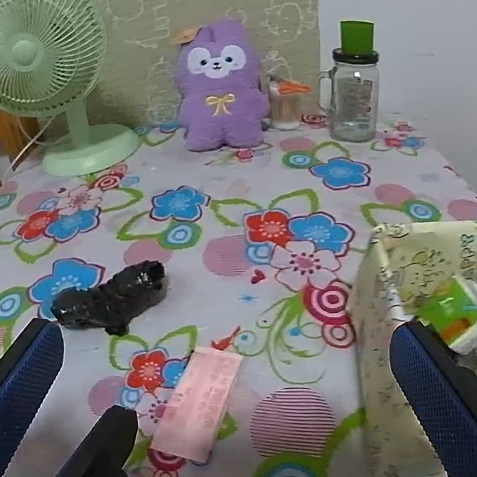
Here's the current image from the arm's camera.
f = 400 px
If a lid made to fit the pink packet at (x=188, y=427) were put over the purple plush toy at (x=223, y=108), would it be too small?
Yes
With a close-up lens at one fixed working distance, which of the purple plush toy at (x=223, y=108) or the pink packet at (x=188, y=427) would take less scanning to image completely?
The pink packet
